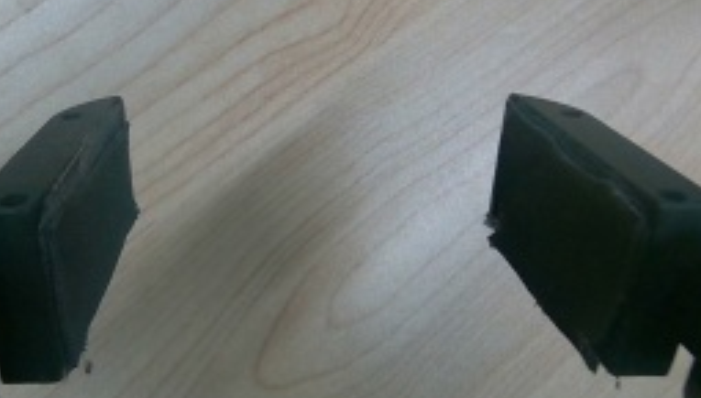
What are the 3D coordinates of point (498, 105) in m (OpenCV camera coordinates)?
(0.036, -0.024, 0.153)

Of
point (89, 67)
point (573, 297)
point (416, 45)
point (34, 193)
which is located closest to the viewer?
point (34, 193)

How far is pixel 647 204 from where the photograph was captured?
7.8 centimetres

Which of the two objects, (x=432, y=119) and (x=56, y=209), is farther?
(x=432, y=119)

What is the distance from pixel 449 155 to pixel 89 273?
0.306ft

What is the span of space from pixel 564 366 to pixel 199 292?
9.2cm

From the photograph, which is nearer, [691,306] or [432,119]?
[691,306]

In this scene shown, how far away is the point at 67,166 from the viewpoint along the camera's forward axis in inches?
3.05

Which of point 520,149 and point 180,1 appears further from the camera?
point 180,1

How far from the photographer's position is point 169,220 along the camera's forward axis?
0.432 feet

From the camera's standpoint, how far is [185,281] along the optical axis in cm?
13.3

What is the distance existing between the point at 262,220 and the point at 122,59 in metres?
0.049

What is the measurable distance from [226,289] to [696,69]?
136 mm

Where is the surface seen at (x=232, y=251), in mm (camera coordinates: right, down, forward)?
(-27, 12, 135)

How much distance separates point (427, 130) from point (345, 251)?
0.117 feet

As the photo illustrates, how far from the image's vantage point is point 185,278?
0.435 feet

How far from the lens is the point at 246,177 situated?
0.136 meters

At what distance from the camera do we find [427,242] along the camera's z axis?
14.8 centimetres

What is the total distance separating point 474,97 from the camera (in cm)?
15.1

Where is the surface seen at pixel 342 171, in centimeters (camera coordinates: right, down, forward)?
(-0.2, -0.7, 14.2)

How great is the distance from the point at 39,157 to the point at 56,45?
0.058 m

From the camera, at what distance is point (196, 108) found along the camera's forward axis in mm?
133

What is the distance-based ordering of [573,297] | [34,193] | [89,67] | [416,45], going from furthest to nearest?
1. [416,45]
2. [89,67]
3. [573,297]
4. [34,193]
